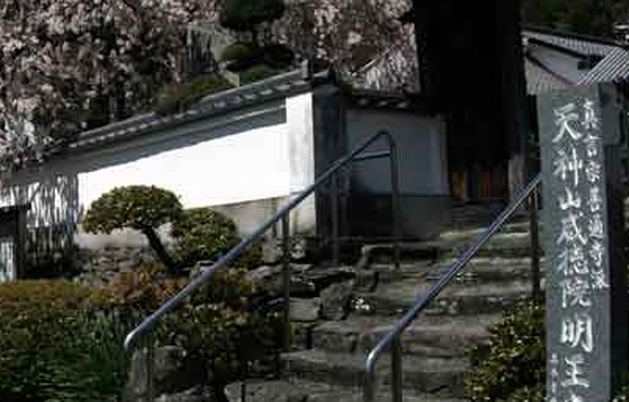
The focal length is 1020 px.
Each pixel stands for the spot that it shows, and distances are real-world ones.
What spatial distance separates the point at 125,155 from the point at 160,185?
919 mm

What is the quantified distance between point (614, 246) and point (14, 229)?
10555mm

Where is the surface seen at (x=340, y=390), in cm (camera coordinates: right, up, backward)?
(17, -137, -762)

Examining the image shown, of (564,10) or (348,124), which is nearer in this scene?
(348,124)

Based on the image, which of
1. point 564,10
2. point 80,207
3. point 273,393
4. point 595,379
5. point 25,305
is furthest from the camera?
point 564,10

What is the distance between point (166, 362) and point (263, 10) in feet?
21.1

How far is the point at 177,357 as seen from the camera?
808 cm

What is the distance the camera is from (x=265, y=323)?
862cm

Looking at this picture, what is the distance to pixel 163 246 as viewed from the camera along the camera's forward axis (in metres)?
11.5

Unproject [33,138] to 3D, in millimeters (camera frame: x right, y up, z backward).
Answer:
(-4054, 898, -14438)

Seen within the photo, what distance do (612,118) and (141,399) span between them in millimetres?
4165

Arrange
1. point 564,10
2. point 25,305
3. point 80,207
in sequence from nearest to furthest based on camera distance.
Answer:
point 25,305 < point 80,207 < point 564,10

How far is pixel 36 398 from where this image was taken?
903 centimetres

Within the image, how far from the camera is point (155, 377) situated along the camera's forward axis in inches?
312

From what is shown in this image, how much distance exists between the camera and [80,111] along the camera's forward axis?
15.6 metres

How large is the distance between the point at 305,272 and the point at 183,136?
10.3ft

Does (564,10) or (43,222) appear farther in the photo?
(564,10)

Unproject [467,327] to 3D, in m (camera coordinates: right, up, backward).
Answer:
(1.08, -0.90, -7.64)

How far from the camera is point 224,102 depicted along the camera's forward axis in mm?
11401

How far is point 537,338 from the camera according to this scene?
5.95 metres

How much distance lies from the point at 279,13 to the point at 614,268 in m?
8.68

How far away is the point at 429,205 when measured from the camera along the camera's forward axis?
11.3 meters
